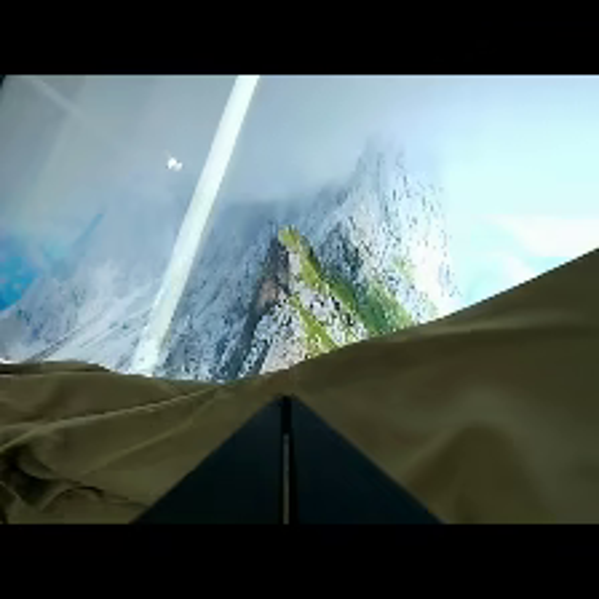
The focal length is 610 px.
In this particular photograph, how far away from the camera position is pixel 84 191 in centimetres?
92.1

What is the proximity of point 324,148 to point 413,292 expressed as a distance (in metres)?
0.222

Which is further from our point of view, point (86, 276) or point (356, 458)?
point (86, 276)

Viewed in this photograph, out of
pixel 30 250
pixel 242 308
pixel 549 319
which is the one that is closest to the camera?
pixel 549 319

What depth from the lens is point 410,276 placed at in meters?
0.593

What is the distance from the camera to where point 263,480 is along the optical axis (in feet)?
0.377

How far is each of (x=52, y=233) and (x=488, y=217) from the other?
638mm

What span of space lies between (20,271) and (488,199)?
2.255 feet

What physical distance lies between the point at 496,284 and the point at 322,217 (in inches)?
8.20

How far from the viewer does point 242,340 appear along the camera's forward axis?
0.674m

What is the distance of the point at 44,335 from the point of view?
85.7 centimetres

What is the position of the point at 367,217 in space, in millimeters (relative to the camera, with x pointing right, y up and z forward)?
(111, 120, 642)

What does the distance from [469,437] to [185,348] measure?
0.354m

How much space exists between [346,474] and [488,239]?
1.638ft

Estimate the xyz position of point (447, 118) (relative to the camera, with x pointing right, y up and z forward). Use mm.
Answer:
(191, 219, 630)

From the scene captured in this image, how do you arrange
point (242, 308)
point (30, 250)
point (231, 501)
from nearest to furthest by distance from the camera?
point (231, 501), point (242, 308), point (30, 250)

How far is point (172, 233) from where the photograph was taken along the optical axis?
0.791 m

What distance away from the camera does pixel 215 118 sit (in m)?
0.821

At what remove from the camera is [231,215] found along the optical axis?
0.747 meters

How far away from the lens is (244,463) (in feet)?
0.399

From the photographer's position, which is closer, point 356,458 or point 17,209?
point 356,458

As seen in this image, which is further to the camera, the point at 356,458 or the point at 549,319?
the point at 549,319

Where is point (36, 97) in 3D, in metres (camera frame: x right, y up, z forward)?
(-0.397, 0.416, 1.089)
